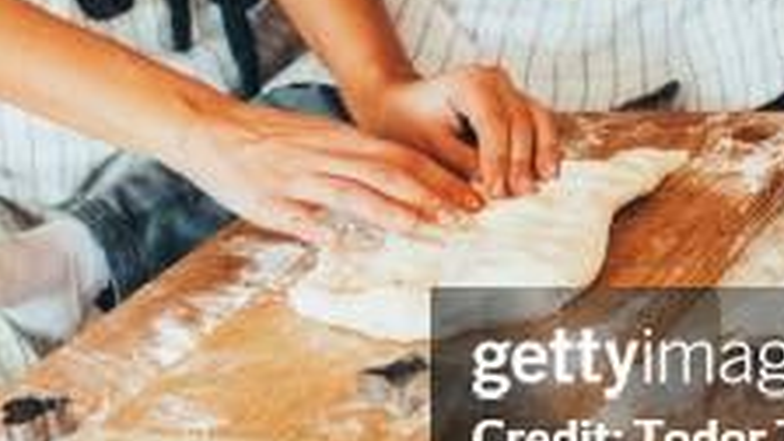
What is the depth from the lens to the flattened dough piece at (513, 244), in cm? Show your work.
Edge pixels: (290, 305), (683, 164)
Real span across the line of sight ≈ 20.6 cm
Span in pixels = √((683 − 290)² + (305 − 164)²) = 418 px
Focal length ≈ 2740 px
Distance = focal length × real span ÷ span in pixels = 2740 × 20.6 ÷ 418 = 135.0 cm
